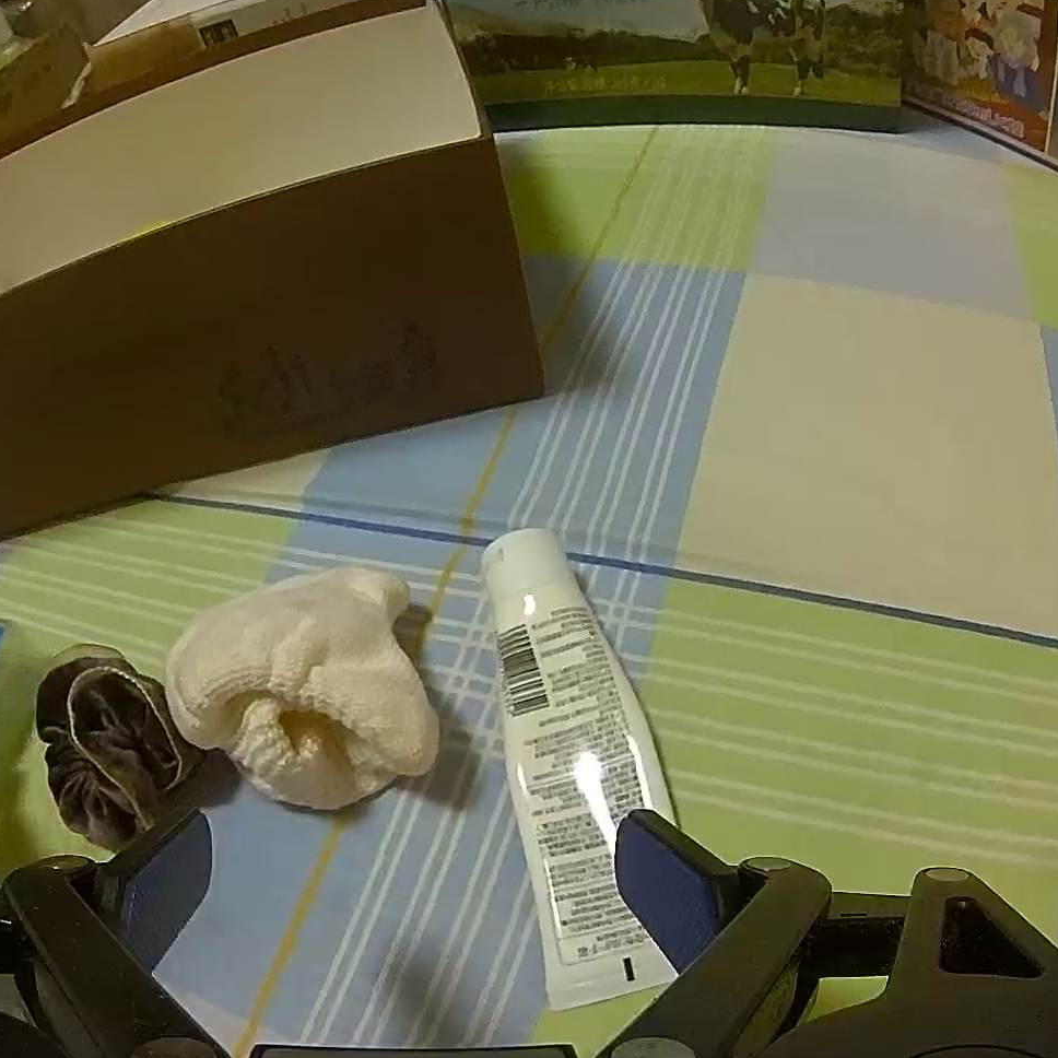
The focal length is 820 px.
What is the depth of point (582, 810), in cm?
21.8
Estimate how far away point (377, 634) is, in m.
0.234
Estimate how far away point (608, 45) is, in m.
0.383
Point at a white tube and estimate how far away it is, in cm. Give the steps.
Pixel: (580, 756)
Edges: (507, 776), (654, 749)
Span in pixels = sqrt((654 - 507)^2 + (776 - 749)^2) = 149 px
Physical span: about 4.2 cm
Distance from the camera = focal length * physical span / span in pixels = 820 * 4.2 / 149 = 23.1 cm
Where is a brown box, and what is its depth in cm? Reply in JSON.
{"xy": [259, 253], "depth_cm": 25.2}
